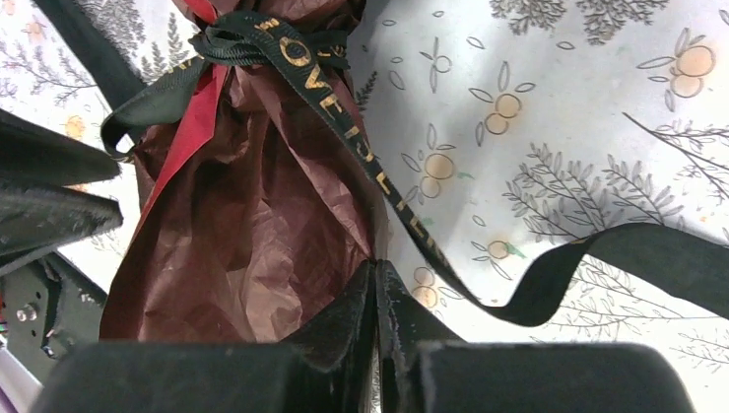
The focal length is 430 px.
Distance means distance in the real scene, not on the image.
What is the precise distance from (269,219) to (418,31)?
0.10 metres

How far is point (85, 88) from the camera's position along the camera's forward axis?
0.895 ft

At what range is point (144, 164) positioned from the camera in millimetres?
187

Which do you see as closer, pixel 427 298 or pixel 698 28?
pixel 698 28

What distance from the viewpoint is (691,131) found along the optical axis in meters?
0.14

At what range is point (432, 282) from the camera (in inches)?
7.64

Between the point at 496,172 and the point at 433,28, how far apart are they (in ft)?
0.21

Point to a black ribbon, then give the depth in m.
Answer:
(325, 89), 0.120 m

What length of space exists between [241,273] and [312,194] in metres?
0.04

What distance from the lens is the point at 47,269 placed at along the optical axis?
0.33 metres

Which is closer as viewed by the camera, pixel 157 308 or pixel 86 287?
pixel 157 308

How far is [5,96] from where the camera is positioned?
12.29 inches

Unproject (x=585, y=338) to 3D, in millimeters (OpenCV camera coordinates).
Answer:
(90, 54, 168)

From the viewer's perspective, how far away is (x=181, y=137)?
0.15 m

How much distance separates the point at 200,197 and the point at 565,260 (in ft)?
0.47

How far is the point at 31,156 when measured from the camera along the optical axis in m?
0.19

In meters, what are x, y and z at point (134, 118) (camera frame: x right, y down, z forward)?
(-0.090, -0.034, 0.169)

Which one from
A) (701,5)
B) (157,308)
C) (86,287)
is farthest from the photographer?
(86,287)
